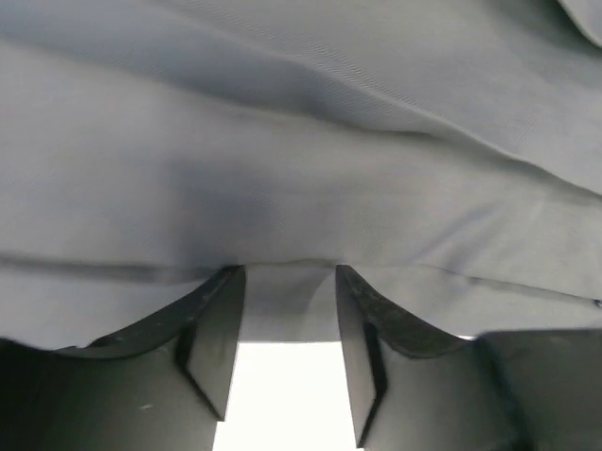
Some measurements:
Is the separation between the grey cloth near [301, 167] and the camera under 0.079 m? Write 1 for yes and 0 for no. 0
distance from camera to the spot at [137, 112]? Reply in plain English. Approximately 0.119 m.
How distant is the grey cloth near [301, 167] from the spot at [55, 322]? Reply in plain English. Roughly 0.101 m.
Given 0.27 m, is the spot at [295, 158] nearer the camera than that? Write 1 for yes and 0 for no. 1
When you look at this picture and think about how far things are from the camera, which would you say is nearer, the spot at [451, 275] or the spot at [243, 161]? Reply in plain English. Pretty sure it's the spot at [243, 161].
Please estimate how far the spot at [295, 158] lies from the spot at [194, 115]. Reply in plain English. Roughly 0.037 m in a straight line.
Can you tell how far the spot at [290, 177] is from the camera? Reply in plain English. Estimated at 0.134 m.
